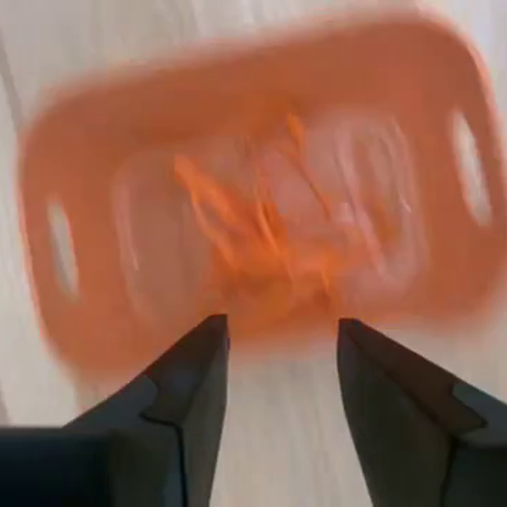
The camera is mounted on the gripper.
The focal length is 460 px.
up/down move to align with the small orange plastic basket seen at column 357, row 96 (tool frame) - 5.1 centimetres up
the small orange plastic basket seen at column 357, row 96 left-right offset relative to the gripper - 3.4 centimetres right
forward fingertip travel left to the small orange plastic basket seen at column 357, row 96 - 9.6 centimetres
